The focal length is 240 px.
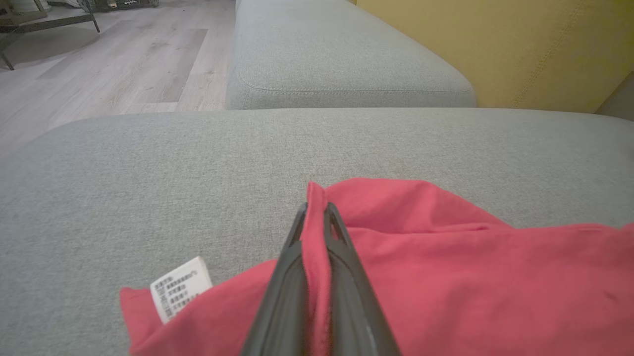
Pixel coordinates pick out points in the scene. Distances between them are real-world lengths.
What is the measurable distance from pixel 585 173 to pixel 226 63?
1.56 metres

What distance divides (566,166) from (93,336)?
0.43 m

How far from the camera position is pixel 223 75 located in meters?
1.25

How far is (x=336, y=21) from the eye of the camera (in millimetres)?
725

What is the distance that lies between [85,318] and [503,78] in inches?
29.88

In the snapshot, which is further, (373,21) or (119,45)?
(119,45)

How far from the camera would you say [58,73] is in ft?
3.72

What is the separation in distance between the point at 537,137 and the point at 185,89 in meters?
1.28

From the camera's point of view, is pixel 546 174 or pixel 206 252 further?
pixel 546 174

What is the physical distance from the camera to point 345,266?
7.1 cm

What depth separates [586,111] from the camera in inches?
21.75

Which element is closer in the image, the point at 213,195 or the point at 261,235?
the point at 261,235

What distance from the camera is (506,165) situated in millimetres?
245

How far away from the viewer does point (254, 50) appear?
53.0cm

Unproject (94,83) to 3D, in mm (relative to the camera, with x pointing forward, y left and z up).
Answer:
(1085, 1049, 496)

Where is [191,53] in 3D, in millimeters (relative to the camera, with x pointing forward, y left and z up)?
(1447, 769, 829)

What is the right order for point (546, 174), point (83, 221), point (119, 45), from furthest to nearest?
1. point (119, 45)
2. point (546, 174)
3. point (83, 221)

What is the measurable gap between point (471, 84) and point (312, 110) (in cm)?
51.9

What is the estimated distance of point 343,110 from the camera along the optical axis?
32.5 centimetres

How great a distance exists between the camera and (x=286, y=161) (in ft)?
0.74

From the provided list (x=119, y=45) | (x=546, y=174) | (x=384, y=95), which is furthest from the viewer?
(x=119, y=45)

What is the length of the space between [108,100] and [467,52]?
1335 mm

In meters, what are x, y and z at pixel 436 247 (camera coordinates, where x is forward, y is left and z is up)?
(0.128, -0.064, -0.031)
